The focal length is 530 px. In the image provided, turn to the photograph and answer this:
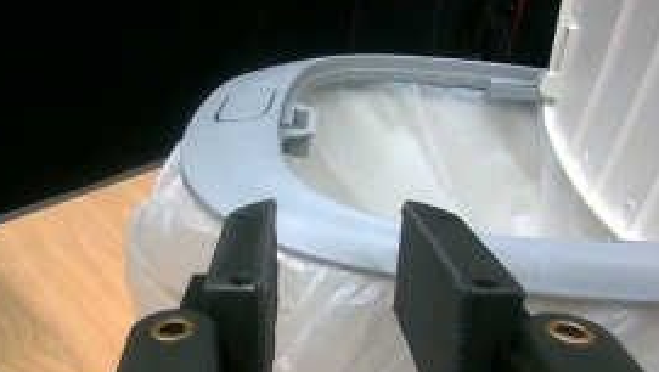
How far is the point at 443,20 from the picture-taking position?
1445 millimetres

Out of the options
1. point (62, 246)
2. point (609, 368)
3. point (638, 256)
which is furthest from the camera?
point (62, 246)

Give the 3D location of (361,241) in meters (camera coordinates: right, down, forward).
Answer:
(0.008, 0.015, 0.139)

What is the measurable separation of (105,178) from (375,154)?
1352 millimetres

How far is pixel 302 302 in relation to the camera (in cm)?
13.9

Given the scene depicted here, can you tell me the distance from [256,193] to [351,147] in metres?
0.15

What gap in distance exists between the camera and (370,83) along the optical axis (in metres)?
0.29

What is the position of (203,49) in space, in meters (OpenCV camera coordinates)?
(-0.366, -0.391, 1.525)

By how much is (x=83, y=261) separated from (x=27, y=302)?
0.07 metres

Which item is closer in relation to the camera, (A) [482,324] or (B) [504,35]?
(A) [482,324]

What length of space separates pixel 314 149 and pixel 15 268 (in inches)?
14.63

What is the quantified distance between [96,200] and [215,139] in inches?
19.06

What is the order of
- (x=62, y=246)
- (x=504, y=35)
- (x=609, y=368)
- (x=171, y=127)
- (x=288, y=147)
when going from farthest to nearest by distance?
(x=504, y=35)
(x=171, y=127)
(x=62, y=246)
(x=288, y=147)
(x=609, y=368)

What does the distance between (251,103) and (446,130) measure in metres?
0.13

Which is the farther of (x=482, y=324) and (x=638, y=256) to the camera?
(x=638, y=256)

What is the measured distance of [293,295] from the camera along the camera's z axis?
0.461 feet

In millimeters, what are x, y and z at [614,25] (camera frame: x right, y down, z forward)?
(117, -66, 233)

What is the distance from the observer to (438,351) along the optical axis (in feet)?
0.27

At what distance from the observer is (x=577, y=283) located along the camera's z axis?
0.434 ft

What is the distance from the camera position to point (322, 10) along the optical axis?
152.1 cm

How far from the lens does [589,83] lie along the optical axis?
247 millimetres

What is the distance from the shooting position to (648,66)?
202 mm

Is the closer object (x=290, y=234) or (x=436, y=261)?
(x=436, y=261)
